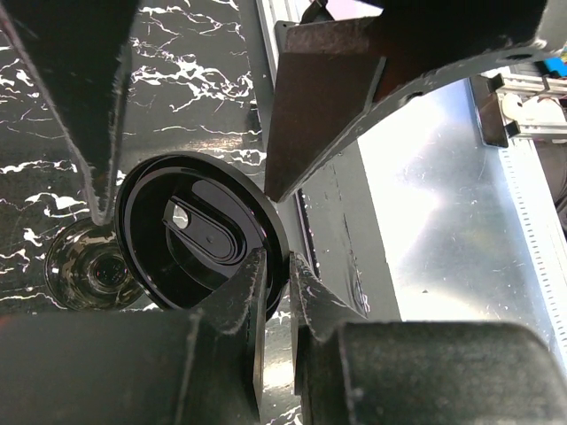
1. How far apart, point to point, are pixel (489, 402) and pixel (216, 144)? Give it in cm.
approximately 47.0 cm
2. What distance is pixel (549, 247) from the camera at? Give it in cm.
approximately 68.8 cm
3. pixel (154, 144) further than 71 cm from cam
(Y/N)
N
4. Please compare pixel (408, 305) and pixel (492, 231) and say which is nearer to the camera.
pixel (408, 305)
